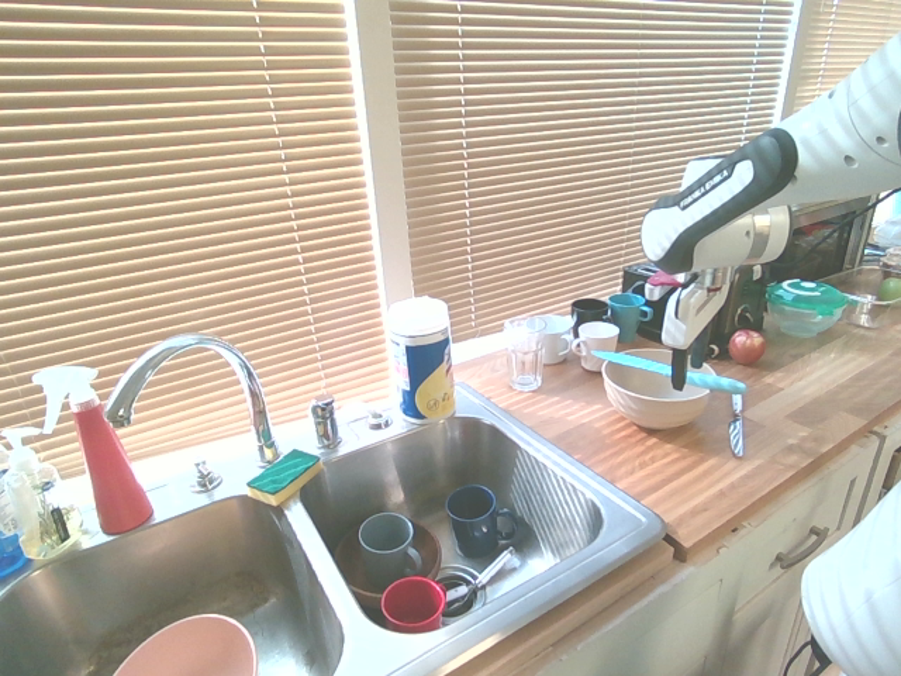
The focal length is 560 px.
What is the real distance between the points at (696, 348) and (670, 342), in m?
0.158
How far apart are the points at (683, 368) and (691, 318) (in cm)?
9.6
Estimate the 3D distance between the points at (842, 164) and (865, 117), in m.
0.045
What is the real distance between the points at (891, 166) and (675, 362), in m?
0.439
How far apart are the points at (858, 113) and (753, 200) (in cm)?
11.3
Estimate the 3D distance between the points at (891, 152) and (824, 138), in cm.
5.5
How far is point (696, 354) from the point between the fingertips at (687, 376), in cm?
4.6
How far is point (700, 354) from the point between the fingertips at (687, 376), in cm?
4.7
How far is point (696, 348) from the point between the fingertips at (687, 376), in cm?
5.2
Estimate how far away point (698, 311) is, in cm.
81.0
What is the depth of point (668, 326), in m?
0.792
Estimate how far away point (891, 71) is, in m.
0.412
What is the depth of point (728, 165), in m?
0.561
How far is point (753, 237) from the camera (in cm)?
66.9
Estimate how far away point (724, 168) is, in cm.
56.7
